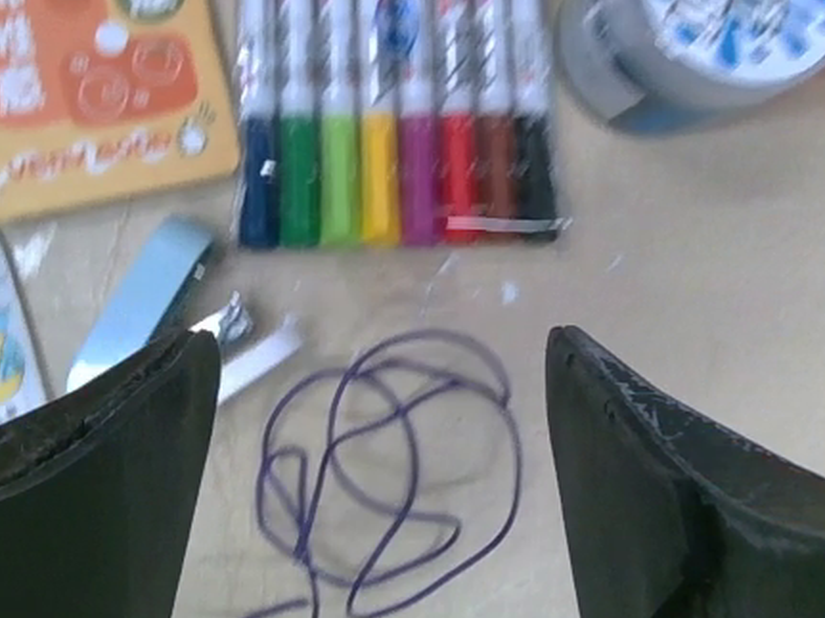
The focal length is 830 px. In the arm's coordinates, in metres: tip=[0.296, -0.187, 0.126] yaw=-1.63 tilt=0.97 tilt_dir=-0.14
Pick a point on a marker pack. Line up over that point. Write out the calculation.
Marker pack: pixel (395, 46)
Spot straight below the gripper: (354, 332)
Gap right in the picture ≈ 0.011 m
Gap up in the picture ≈ 0.089 m
Picture right, in the arm's axes = (cos(yaw), sin(yaw)) = (cos(-1.63), sin(-1.63)) = (-0.059, -0.998)
Picture up, in the arm's axes = (-sin(yaw), cos(yaw)) = (0.998, -0.059)
Move = gap right · picture right + gap up · picture up = 0.011 · (-0.059, -0.998) + 0.089 · (0.998, -0.059) = (0.088, -0.016) m
Goal = tip + move = (0.296, -0.187) + (0.088, -0.016) = (0.384, -0.203) m
Length of the move = √(0.088² + (-0.016)²) = 0.089 m
Lined up already (within 0.02 m)? 0.089 ≥ 0.02, so no
